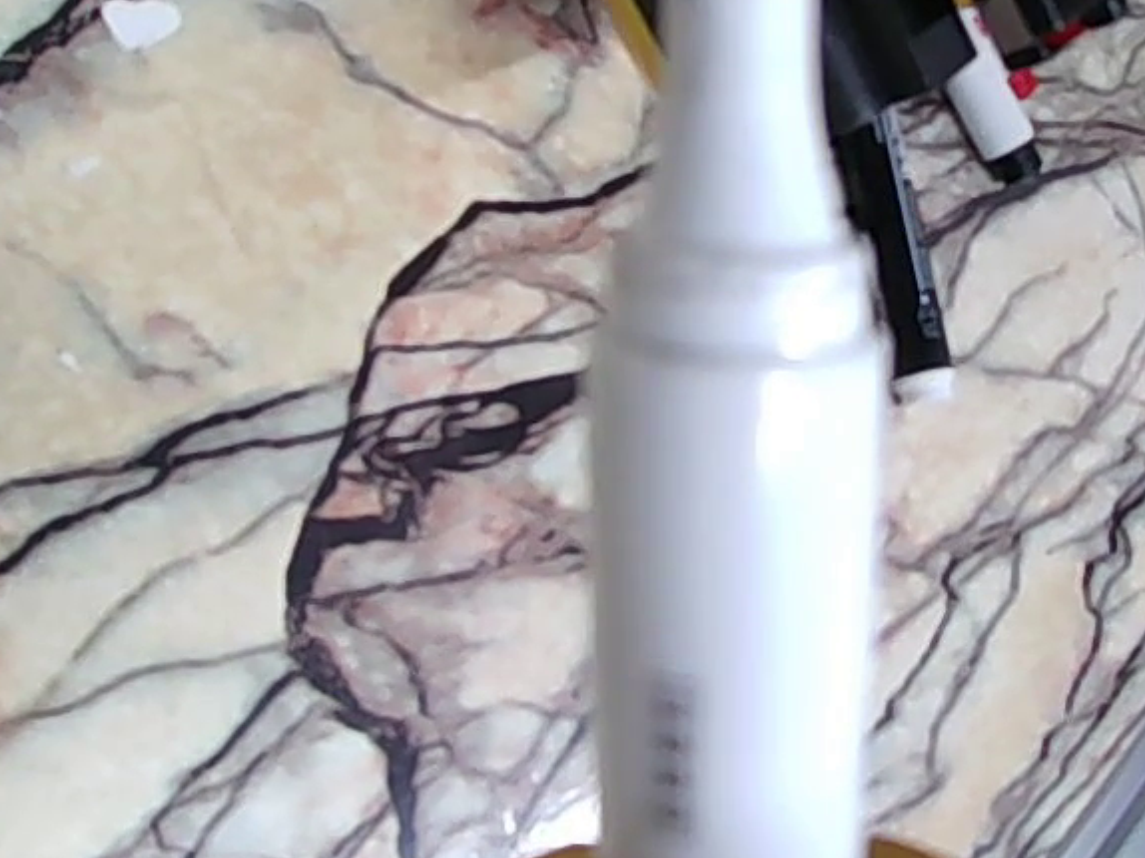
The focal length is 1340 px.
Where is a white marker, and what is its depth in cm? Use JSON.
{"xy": [743, 364], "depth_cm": 5.8}
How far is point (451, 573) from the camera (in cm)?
23.9
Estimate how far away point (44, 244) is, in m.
0.21
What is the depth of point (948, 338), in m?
0.34
